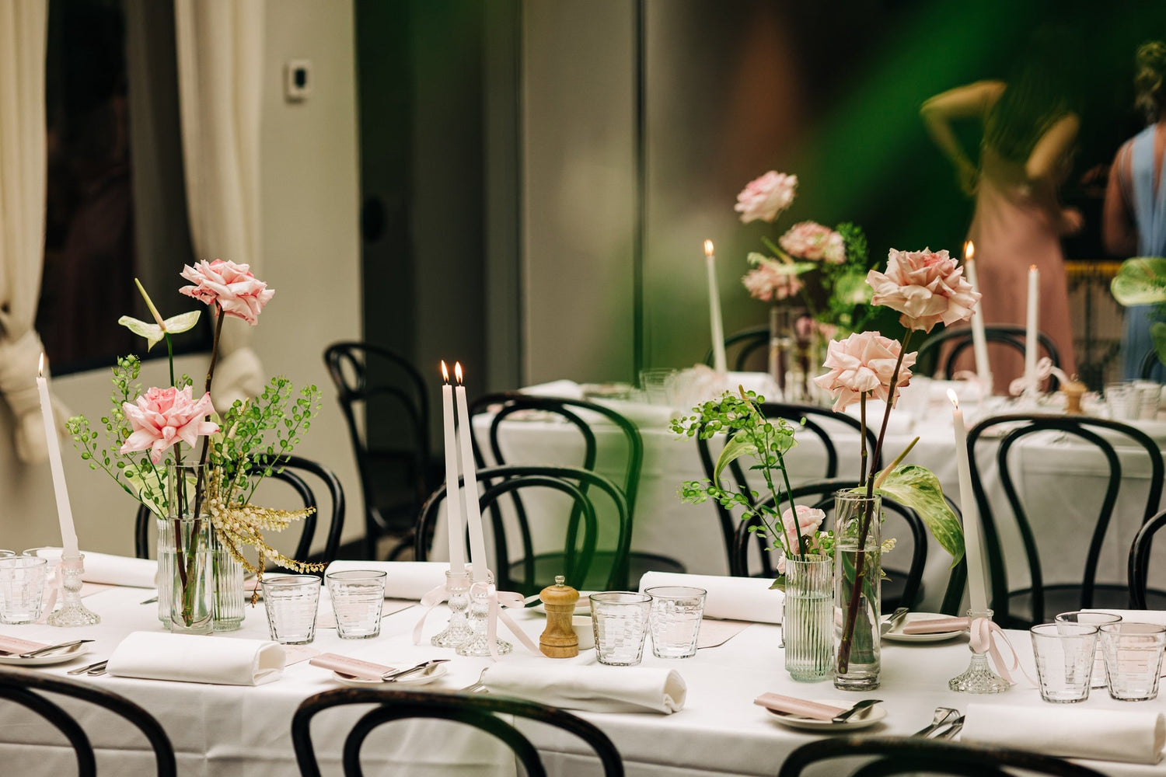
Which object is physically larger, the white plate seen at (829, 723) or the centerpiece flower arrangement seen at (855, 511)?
The centerpiece flower arrangement
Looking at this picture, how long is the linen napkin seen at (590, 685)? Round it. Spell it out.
Twenty-five centimetres
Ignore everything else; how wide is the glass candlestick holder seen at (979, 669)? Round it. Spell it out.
Eight centimetres
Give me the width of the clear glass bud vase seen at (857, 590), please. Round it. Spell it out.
Six centimetres
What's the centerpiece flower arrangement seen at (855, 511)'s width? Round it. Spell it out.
Thirty-two centimetres
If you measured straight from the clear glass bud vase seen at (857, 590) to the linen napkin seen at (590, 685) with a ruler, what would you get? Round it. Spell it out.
Thirty-five centimetres
